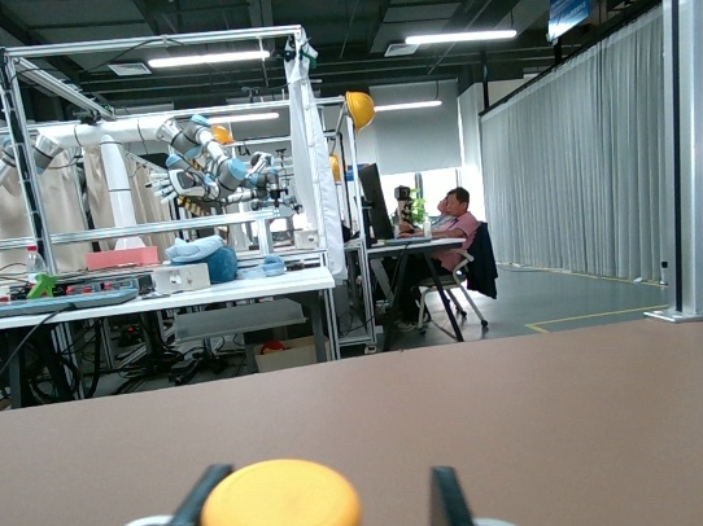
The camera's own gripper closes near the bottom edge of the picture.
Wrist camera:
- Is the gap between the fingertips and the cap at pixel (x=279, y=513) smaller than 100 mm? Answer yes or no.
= Yes.
